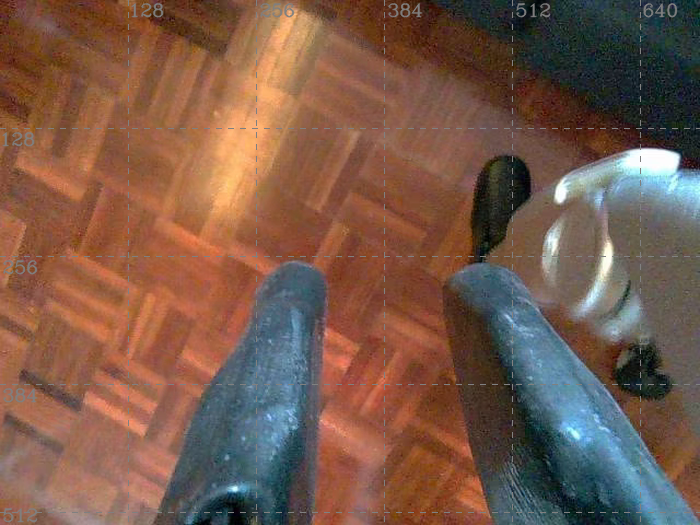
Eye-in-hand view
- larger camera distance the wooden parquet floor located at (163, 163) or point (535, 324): The wooden parquet floor located at (163, 163)
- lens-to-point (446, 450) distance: 72 centimeters
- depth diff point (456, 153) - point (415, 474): -11 centimeters
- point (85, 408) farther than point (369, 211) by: 15 centimeters
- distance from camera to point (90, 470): 84 centimeters
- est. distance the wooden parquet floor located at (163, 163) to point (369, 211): 34 centimeters
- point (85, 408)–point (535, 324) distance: 95 centimeters
